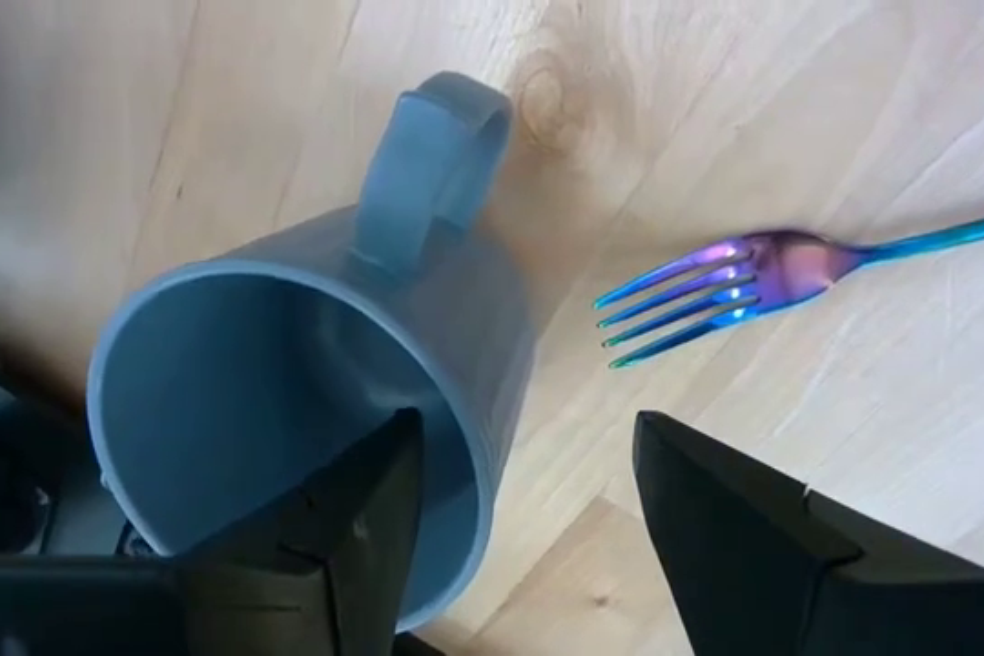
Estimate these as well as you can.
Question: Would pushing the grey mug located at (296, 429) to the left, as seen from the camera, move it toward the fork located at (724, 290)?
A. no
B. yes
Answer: A.

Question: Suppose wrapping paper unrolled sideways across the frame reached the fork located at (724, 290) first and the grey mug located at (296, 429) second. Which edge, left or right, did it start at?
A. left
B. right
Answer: B.

